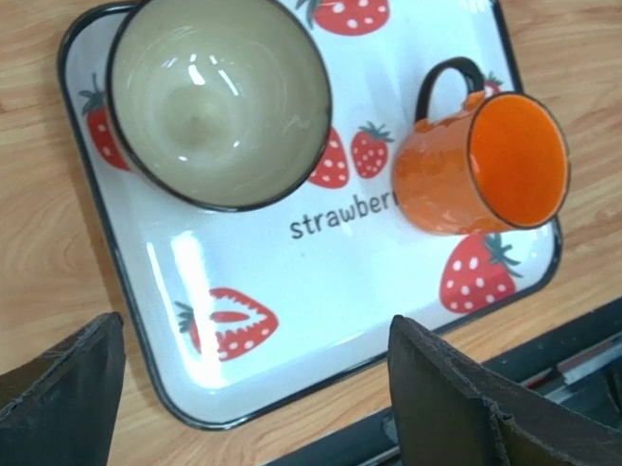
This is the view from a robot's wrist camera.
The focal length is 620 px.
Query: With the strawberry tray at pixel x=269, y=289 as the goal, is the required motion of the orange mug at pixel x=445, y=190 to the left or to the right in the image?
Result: left
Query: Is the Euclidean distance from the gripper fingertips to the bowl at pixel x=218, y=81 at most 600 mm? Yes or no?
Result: Yes.
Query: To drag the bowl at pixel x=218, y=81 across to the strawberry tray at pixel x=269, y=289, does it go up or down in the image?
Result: down
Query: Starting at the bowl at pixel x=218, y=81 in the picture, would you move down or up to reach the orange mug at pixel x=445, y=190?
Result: down
